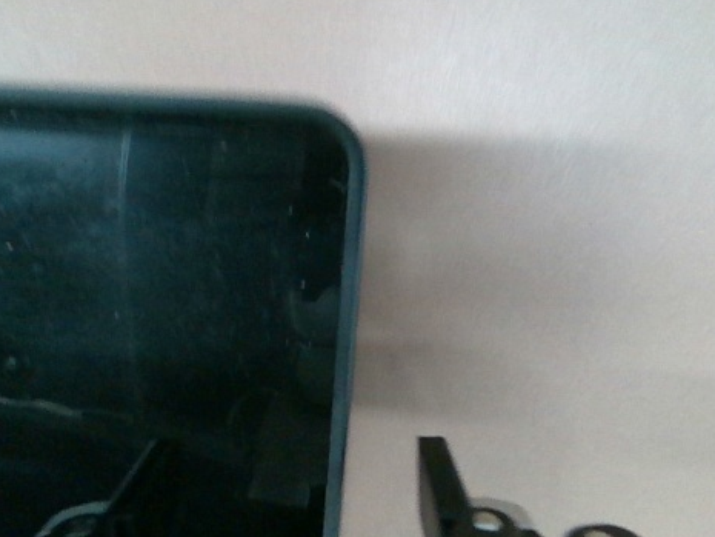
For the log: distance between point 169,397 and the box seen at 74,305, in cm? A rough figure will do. 4
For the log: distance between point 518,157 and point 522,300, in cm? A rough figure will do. 5
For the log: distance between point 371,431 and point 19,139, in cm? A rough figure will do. 17
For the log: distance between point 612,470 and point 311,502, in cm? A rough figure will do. 12
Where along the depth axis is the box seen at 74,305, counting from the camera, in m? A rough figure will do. 0.20
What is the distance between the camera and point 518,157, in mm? 217
